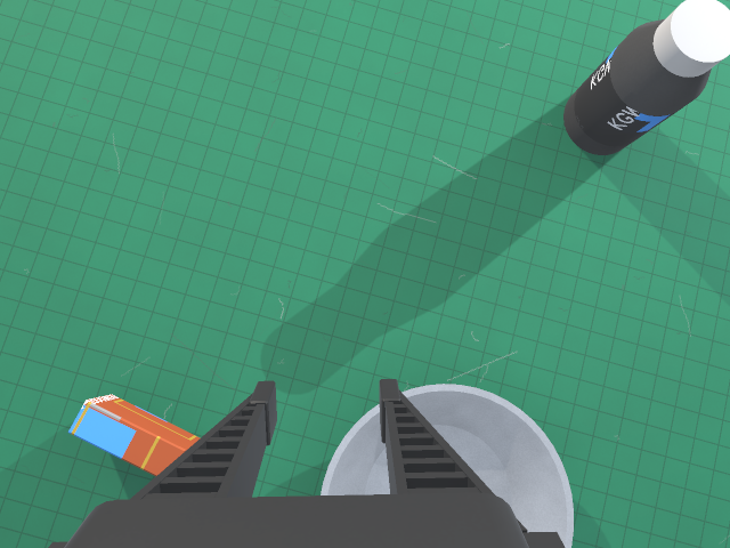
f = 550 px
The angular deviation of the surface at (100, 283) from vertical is 90 deg.
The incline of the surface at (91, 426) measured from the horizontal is 0 deg.
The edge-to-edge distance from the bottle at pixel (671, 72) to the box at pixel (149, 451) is 270 millimeters.
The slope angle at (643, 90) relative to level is 64 deg.
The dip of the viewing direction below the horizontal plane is 82 deg.
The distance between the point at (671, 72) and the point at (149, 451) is 296 millimeters.
